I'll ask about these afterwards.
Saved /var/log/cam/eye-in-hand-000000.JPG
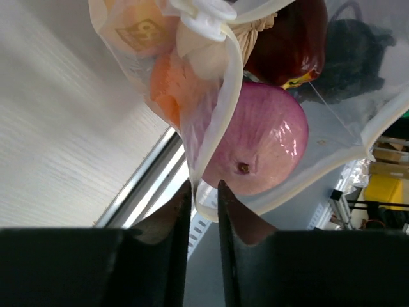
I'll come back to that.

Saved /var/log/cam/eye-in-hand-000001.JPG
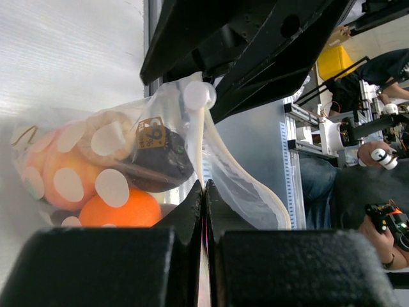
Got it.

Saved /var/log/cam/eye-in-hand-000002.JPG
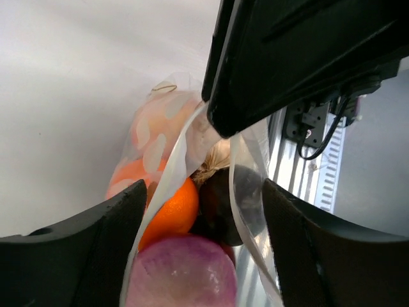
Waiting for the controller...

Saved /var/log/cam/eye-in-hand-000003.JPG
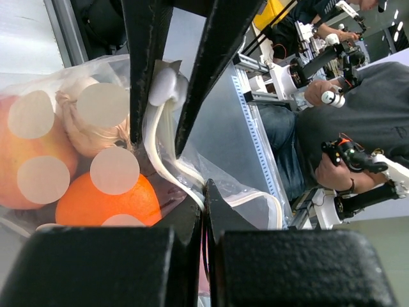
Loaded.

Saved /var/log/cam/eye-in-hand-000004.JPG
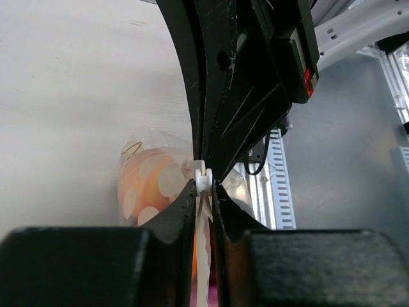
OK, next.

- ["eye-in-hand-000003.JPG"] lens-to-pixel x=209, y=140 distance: 53.9 centimeters
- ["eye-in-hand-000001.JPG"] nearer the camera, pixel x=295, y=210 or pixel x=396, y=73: pixel x=295, y=210
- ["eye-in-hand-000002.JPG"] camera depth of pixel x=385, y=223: 42.8 centimeters
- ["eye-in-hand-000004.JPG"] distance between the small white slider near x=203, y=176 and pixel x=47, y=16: 45.7 centimeters
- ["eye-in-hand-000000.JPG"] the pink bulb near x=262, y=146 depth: 14.1 centimeters
